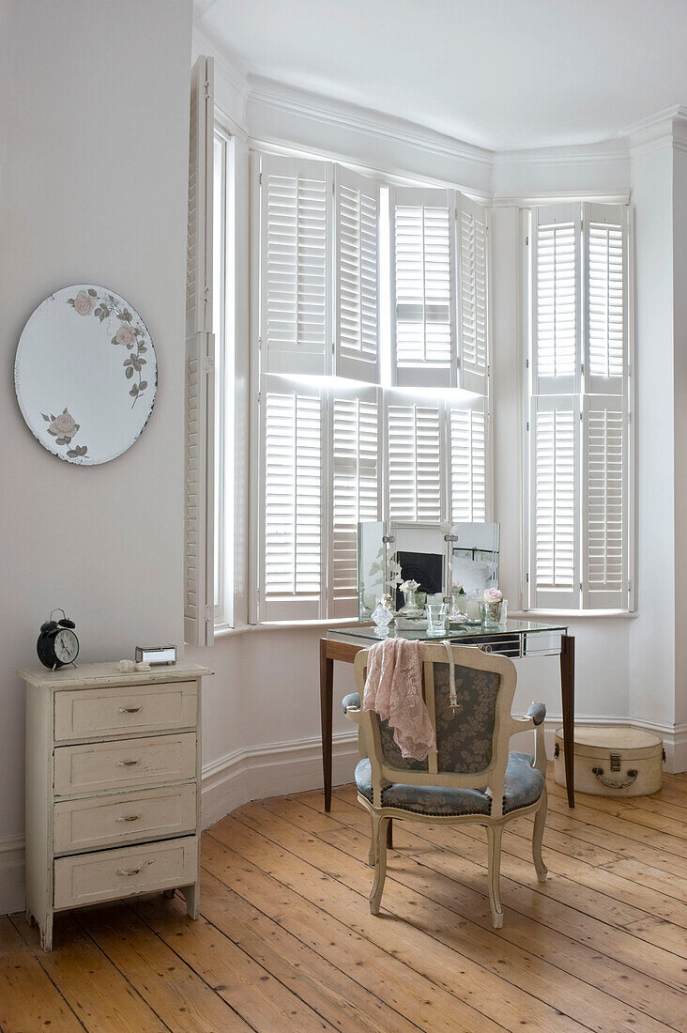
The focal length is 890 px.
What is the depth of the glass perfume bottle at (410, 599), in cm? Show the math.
Endpoints: (409, 580), (411, 618)
Real span ≈ 18.0 cm
Apparent span = √((411 − 409)² + (618 − 580)²) = 38 px
Distance from the camera = focal length × real span ÷ apparent span = 890 × 18.0 ÷ 38 = 421.6 cm
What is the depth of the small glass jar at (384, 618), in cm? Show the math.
Endpoints: (384, 593), (392, 636)
Real span ≈ 19.5 cm
Apparent span = √((392 − 384)² + (636 − 593)²) = 44 px
Distance from the camera = focal length × real span ÷ apparent span = 890 × 19.5 ÷ 44 = 394.4 cm
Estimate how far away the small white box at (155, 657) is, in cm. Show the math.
Endpoints: (134, 657), (177, 655)
Real span ≈ 13.9 cm
Apparent span = √((177 − 134)² + (657 − 655)²) = 43 px
Distance from the camera = focal length × real span ÷ apparent span = 890 × 13.9 ÷ 43 = 287.7 cm
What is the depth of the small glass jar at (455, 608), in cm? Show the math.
Endpoints: (458, 585), (458, 623)
Real span ≈ 18.0 cm
Apparent span = 623 − 585 = 38 px
Distance from the camera = focal length × real span ÷ apparent span = 890 × 18.0 ÷ 38 = 421.6 cm
